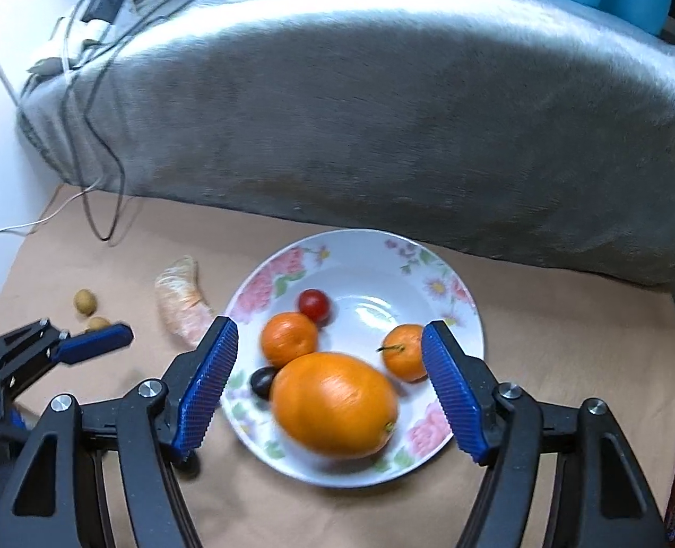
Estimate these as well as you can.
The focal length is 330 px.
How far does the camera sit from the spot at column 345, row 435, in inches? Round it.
~6 in

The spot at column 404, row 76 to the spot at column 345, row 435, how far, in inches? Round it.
~7 in

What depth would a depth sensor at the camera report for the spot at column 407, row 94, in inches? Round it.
~6 in

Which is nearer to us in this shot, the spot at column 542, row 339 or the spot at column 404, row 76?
the spot at column 404, row 76

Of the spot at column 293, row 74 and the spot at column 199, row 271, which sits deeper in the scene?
the spot at column 199, row 271

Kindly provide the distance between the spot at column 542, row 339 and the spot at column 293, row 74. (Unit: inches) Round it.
~10 in

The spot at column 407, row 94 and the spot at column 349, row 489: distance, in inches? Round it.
~9 in

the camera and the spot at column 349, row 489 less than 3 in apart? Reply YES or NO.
NO

